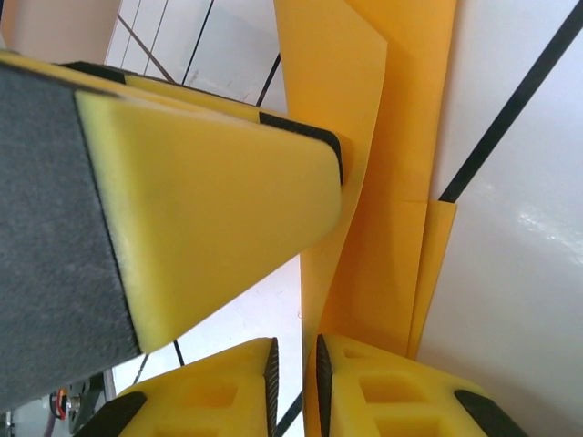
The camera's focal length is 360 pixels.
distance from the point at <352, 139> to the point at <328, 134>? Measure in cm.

0.8 centimeters

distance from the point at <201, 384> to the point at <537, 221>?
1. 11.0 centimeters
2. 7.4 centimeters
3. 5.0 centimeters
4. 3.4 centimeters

2

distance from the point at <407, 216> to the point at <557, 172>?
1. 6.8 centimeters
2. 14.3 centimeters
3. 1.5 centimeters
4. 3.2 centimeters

4

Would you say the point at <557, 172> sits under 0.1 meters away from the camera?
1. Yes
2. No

1

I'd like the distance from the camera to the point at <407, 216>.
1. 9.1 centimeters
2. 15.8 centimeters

1

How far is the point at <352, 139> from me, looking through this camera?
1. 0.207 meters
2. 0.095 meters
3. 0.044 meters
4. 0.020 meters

2

